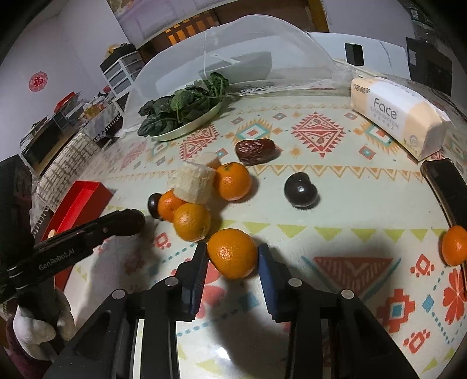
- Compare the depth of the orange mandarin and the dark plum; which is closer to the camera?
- The orange mandarin
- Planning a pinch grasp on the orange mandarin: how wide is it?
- ~3.0 centimeters
